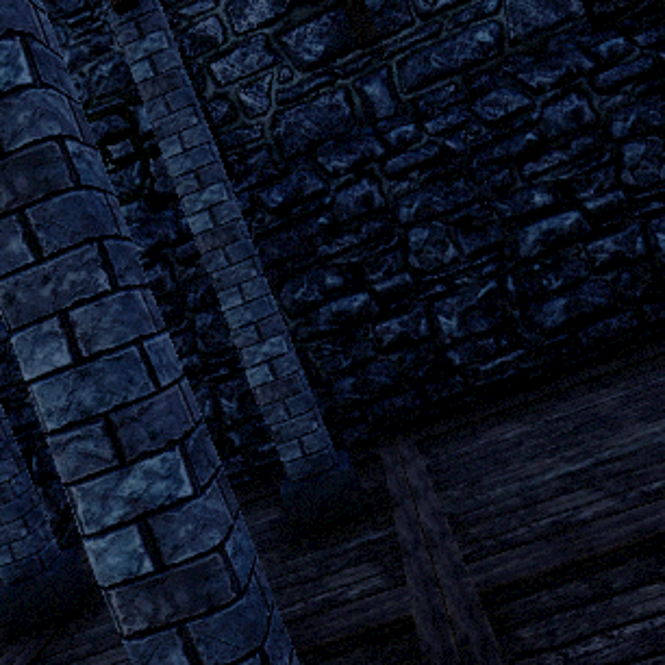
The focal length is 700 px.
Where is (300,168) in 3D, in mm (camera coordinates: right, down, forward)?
(-366, -1774, 7366)

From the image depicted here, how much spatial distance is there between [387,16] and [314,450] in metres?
4.79

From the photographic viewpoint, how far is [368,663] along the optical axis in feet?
11.0

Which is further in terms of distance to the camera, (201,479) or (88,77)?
(88,77)

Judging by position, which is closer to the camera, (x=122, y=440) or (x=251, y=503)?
(x=122, y=440)

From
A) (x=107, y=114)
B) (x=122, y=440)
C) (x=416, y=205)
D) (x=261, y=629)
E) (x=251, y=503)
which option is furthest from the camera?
(x=107, y=114)

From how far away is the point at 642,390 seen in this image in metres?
5.77

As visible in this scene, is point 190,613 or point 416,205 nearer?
point 190,613

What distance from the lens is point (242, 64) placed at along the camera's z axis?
7379 millimetres

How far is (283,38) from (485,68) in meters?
2.17

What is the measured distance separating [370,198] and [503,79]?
6.15ft

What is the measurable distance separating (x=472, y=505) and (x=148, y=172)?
509 cm

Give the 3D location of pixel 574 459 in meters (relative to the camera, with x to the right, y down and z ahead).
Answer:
(1.59, 0.83, 4.87)

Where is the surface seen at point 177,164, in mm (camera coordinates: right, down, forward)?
(-1181, -1271, 5061)

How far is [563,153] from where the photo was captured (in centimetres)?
707

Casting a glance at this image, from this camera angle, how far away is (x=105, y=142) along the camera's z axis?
24.9 feet

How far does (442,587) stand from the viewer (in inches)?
147

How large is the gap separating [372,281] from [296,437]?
247 cm

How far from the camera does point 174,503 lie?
1.90 meters

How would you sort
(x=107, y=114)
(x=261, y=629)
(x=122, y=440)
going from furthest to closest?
(x=107, y=114)
(x=261, y=629)
(x=122, y=440)

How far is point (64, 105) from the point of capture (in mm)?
1933

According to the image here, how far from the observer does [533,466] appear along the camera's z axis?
197 inches

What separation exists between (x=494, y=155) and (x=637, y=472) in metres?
3.81
